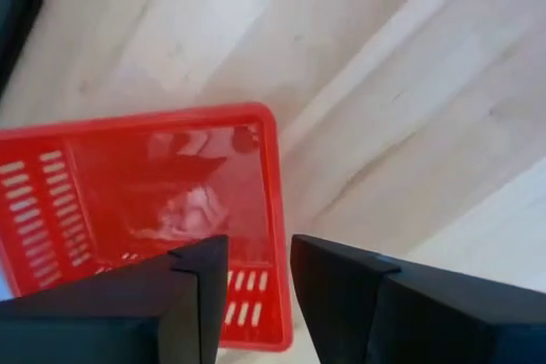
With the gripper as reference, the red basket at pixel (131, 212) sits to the left.
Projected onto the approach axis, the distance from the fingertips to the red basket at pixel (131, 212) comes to 0.103 metres.
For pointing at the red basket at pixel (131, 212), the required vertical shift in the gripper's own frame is down.
